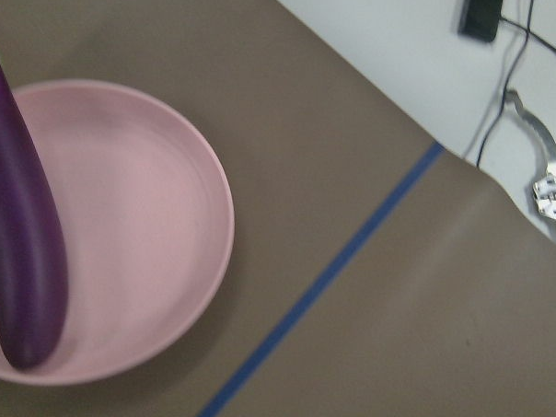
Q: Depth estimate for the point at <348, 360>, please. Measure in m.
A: 0.272 m
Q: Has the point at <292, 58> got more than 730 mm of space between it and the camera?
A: nope
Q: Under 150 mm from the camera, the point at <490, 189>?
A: nope
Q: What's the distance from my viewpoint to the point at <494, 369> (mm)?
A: 277 mm
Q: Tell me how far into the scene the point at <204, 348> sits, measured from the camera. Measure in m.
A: 0.267 m
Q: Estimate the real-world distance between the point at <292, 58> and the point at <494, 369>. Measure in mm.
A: 248 mm
